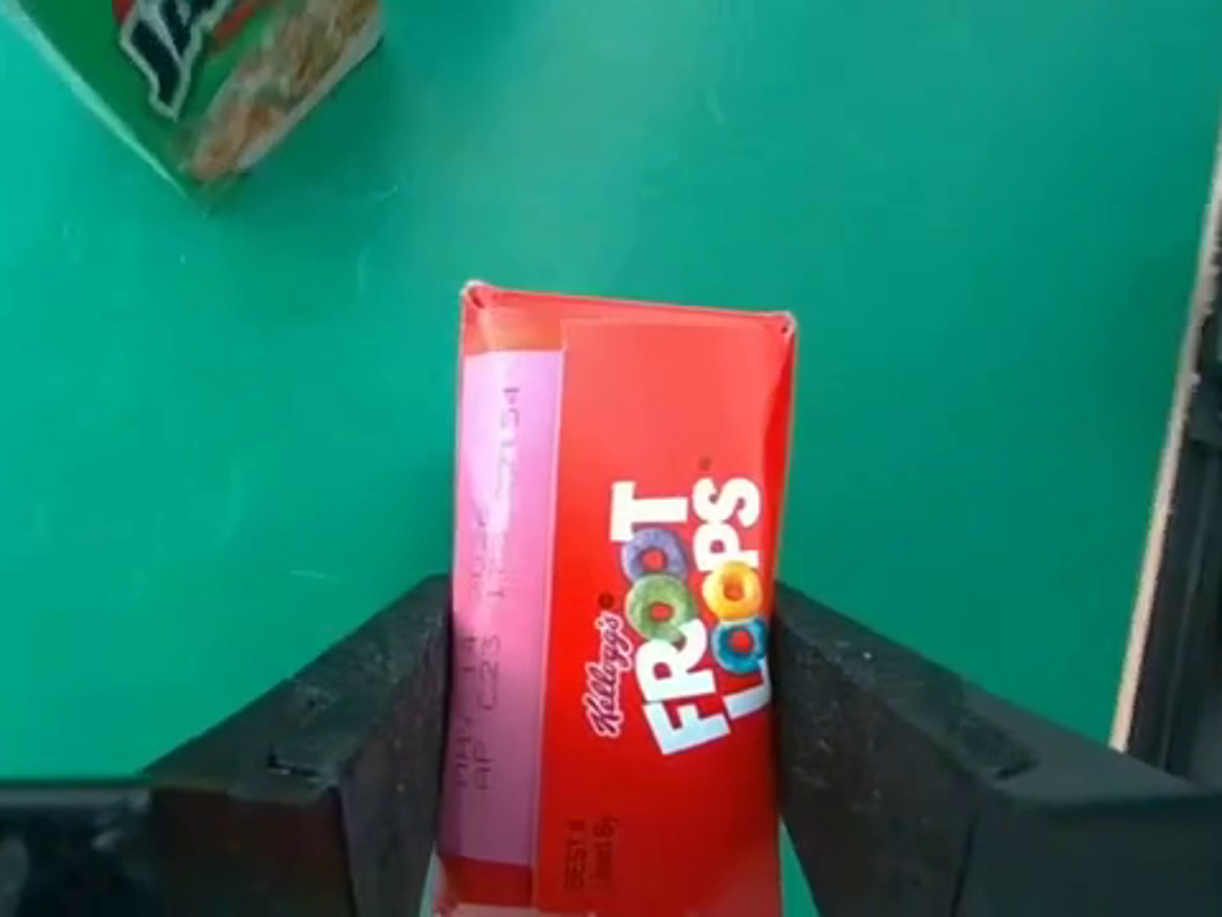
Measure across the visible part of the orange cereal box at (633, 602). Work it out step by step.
Actual size ≈ 3.5 cm
Edge pixels: (453, 599), (769, 606)
Size in pixels = √((769 − 453)² + (606 − 599)²) = 316 px
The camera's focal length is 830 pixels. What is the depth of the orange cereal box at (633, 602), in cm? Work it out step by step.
Distance = focal length × actual size / size in pixels = 830 × 3.5 / 316 = 9.2 cm
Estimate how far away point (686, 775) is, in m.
0.09
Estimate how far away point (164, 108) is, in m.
0.17
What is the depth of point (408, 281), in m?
0.23
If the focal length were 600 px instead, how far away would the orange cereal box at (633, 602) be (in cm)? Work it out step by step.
Distance = focal length × actual size / size in pixels = 600 × 3.5 / 316 = 6.6 cm
